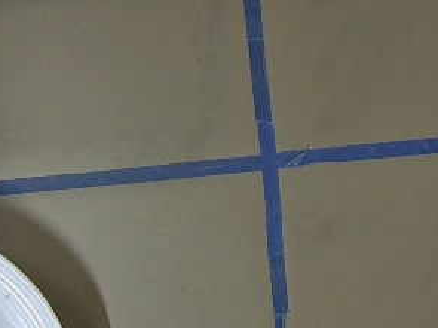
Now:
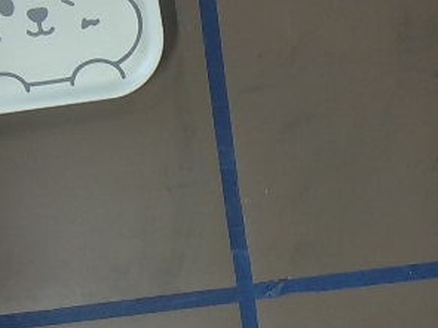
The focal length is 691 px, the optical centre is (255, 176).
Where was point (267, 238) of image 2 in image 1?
[291, 109]
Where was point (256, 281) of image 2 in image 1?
[279, 150]
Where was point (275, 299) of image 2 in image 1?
[296, 168]
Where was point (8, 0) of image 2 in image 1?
out of view
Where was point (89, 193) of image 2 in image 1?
[121, 61]
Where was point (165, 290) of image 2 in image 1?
[192, 157]
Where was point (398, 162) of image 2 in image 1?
[420, 38]
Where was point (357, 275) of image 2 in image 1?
[375, 147]
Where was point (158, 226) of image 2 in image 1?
[186, 95]
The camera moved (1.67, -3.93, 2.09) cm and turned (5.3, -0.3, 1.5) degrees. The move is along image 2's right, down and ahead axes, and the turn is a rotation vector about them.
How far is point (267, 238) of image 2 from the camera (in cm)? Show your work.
Match in image 1: (291, 109)
Lens distortion: small
Corrected for the turn = (291, 109) rotated by (-5.3, 0.3, -1.5) degrees = (294, 172)
Parallax in y = 172 - 238 = -66 px
Pixels from centre = 172 - 176 = -4 px
Depth = (focal length × move down - pixels from centre × move ahead) / parallax = (691 × (-3.93) - (-4) × 2.09) / (-66) = (-2715.63 - (-8.36)) / (-66) = -2707.27 / (-66) = 41.0 cm
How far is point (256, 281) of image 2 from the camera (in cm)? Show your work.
Match in image 1: (279, 150)
Lens distortion: small
Corrected for the turn = (279, 150) rotated by (-5.3, 0.3, -1.5) degrees = (283, 213)
Parallax in y = 213 - 281 = -68 px
Pixels from centre = 213 - 176 = 37 px
Depth = (focal length × move down - pixels from centre × move ahead) / parallax = (691 × (-3.93) - 37 × 2.09) / (-68) = (-2715.63 - 77.33) / (-68) = -2792.96 / (-68) = 41.1 cm
